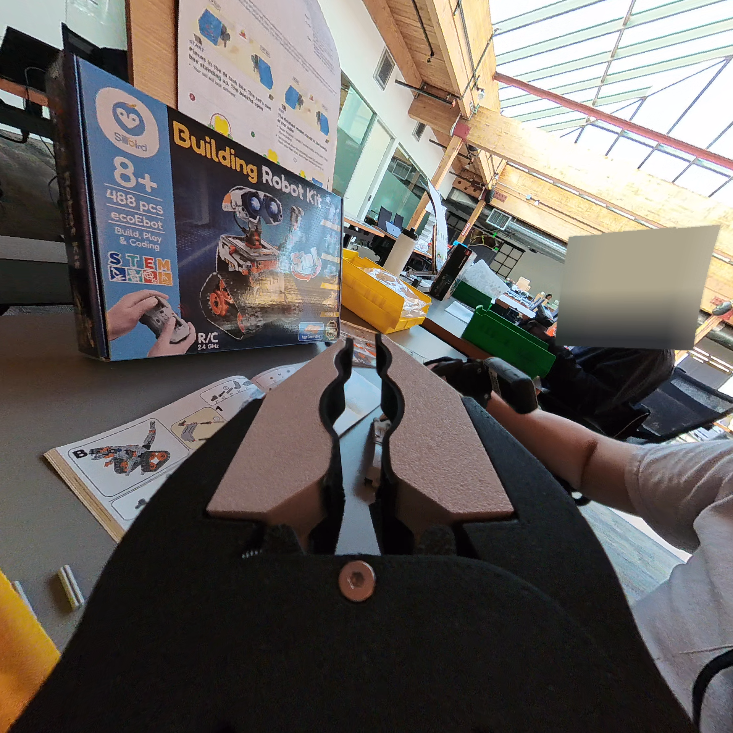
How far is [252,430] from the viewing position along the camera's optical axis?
84 mm

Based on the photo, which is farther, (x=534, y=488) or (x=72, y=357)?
(x=72, y=357)

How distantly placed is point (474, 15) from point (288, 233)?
5.991 meters

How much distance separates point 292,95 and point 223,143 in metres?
0.223

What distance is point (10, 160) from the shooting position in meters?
2.312

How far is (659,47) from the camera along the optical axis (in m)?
4.340

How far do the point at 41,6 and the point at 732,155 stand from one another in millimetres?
8405

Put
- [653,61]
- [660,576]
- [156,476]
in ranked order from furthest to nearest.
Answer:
[653,61], [660,576], [156,476]

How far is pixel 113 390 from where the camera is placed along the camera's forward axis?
269 mm

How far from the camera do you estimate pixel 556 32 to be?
453.0 cm

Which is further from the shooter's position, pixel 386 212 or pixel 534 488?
pixel 386 212

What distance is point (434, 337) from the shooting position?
0.943m

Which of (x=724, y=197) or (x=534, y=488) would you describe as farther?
(x=724, y=197)

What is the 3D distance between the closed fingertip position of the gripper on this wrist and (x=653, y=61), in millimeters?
7521

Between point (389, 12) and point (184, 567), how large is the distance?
690.0 centimetres

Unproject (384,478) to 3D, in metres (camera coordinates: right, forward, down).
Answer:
(0.004, 0.075, 0.027)

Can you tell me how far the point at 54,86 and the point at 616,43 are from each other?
23.570 ft

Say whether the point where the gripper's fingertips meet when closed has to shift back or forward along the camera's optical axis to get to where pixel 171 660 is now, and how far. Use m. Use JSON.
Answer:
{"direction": "back", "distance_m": 0.110}

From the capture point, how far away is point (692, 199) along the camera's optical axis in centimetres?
469.0

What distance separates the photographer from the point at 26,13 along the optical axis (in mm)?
2544

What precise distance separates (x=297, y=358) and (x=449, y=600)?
430 millimetres

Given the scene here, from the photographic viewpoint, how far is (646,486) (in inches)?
15.23

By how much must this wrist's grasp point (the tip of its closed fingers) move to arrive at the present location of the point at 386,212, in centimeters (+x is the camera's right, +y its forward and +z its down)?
(32.5, 482.2, -247.7)

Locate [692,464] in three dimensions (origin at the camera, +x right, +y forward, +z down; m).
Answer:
(0.375, 0.354, 0.112)

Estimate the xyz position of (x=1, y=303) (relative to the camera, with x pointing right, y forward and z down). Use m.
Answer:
(-0.347, 0.293, -0.060)

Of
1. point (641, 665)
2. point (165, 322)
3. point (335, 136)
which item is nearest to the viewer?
point (641, 665)

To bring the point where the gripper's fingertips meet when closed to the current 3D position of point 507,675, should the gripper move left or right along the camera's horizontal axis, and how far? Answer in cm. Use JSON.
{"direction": "right", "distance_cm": 1.9}
